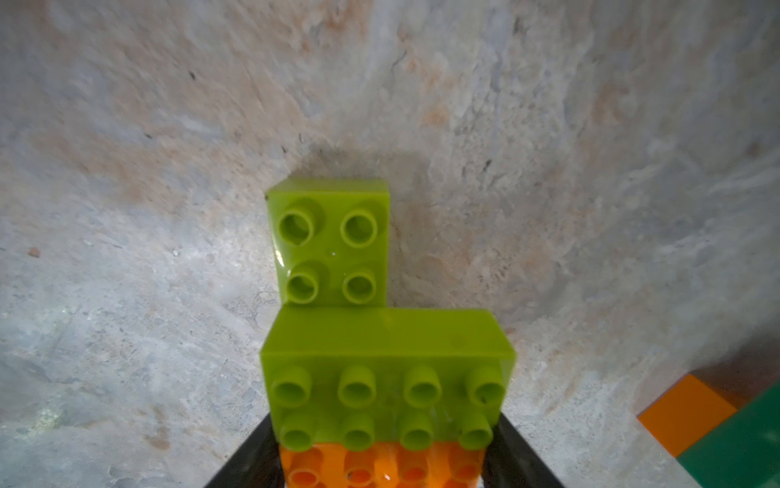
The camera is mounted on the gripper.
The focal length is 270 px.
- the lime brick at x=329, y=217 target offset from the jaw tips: Left 1.3 cm, up 6.6 cm and forward 0.1 cm.
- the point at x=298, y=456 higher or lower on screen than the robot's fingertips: Lower.
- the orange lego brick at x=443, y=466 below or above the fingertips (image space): Below.
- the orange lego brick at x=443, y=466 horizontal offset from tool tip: Right 1.8 cm.
